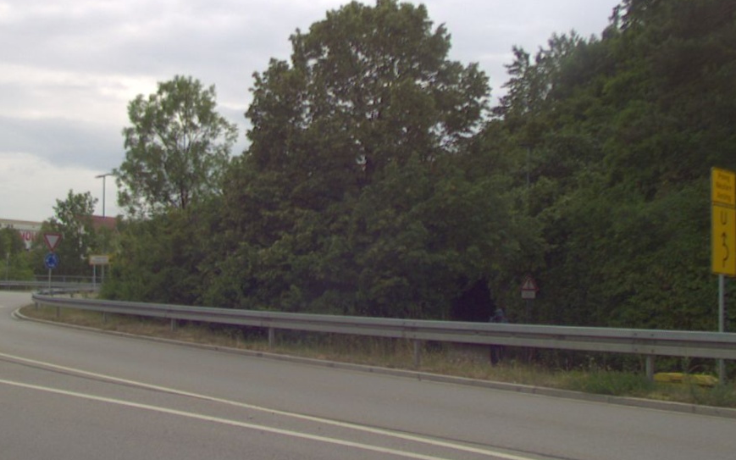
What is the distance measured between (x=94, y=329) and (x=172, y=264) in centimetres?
283

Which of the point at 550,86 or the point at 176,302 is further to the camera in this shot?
the point at 550,86

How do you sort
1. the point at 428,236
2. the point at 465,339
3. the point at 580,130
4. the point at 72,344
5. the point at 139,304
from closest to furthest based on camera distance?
the point at 465,339 → the point at 72,344 → the point at 428,236 → the point at 139,304 → the point at 580,130

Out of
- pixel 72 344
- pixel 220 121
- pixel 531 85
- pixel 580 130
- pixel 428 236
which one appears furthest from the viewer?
pixel 531 85

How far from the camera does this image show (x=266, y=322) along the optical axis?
56.1 ft

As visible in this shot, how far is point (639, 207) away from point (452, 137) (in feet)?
17.2

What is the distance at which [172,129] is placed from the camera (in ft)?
109

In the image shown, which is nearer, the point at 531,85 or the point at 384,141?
the point at 384,141

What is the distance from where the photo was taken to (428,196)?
20.8m

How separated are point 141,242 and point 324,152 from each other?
27.5 ft

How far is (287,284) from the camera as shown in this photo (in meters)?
18.8

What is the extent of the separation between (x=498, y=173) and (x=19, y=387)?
51.7ft

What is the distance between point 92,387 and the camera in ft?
32.7

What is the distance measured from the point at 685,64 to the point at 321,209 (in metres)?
9.41

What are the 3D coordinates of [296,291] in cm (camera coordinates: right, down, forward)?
(-159, 130, 1845)

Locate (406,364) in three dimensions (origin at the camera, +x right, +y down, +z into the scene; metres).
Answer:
(0.61, 2.19, 14.34)

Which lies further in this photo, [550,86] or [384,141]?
[550,86]

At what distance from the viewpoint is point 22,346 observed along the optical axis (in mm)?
16119

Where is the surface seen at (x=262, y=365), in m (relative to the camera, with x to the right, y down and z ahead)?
(-1.77, 2.22, 14.04)

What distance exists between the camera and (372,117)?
21570 mm

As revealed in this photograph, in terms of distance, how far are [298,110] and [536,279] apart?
10516mm

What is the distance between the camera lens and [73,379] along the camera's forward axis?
10.7 metres

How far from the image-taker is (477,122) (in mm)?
22214
